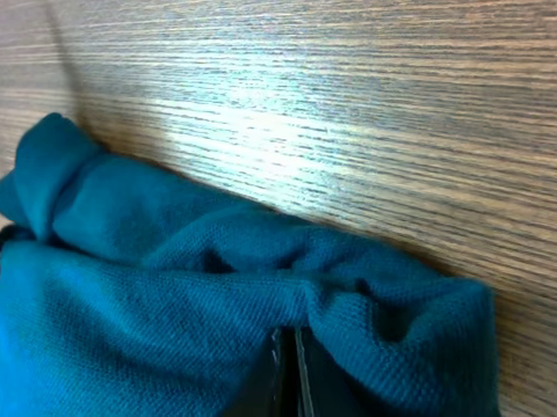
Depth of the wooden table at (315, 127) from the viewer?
0.118 m
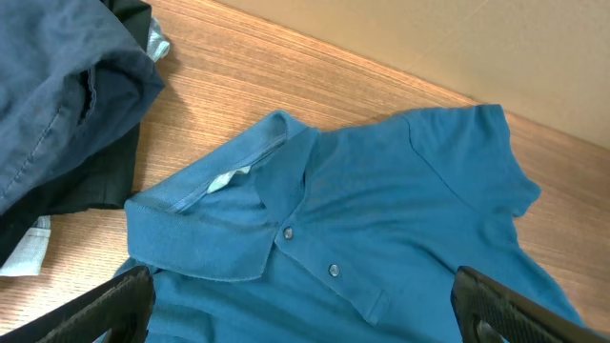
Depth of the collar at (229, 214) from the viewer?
0.291 m
